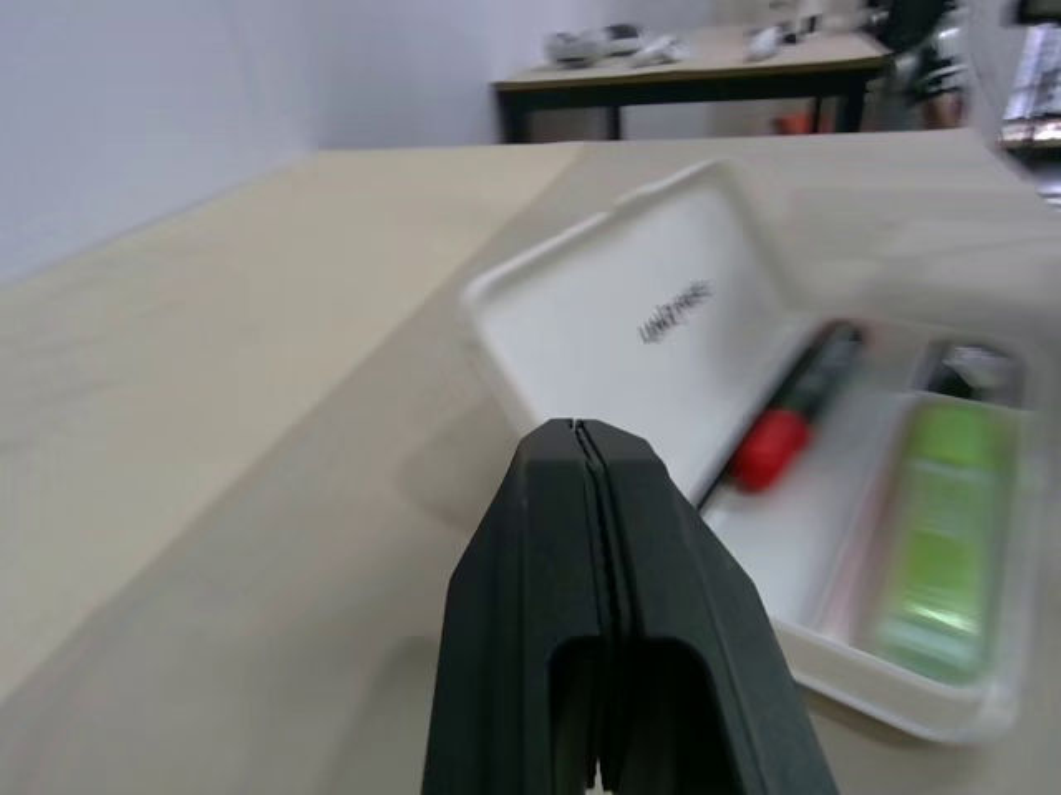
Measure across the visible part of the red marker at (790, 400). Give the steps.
True size: about 1.8 cm
Edge pixels: (776, 391), (816, 418)
Size in pixels = sqrt((816 - 776)^2 + (418 - 391)^2) = 48 px
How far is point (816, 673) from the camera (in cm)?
15.5
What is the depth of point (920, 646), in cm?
16.0
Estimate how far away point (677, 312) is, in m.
0.244
